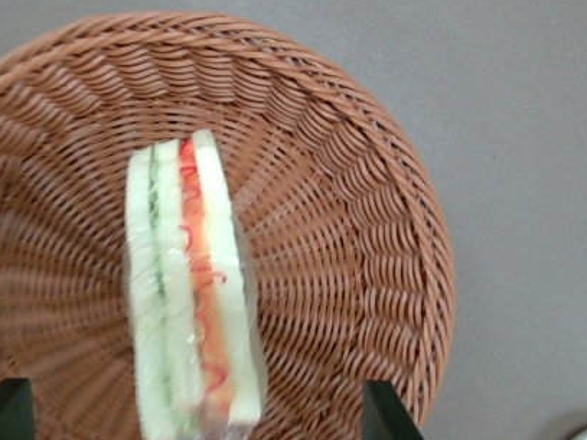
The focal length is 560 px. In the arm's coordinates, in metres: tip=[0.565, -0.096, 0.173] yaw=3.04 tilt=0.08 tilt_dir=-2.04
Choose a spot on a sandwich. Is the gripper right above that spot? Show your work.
Sandwich: at (189, 302)
Spot straight below the gripper: (208, 320)
Error right in the picture ~ -0.008 m
Error up in the picture ~ 0.007 m
Picture right, in the arm's axes = (cos(yaw), sin(yaw)) = (cos(3.04), sin(3.04)) = (-0.995, 0.101)
Picture up, in the arm's axes = (-sin(yaw), cos(yaw)) = (-0.101, -0.995)
Move = error right * picture right + error up * picture up = -0.008 * (-0.995, 0.101) + 0.007 * (-0.101, -0.995) = (0.007, -0.008) m
Goal = tip + move = (0.565, -0.096) + (0.007, -0.008) = (0.572, -0.104) m
Distance to move = sqrt(0.007**2 + (-0.008)**2) = 0.011 m
Lined up (within 0.02 m)? 0.011 < 0.02, so yes
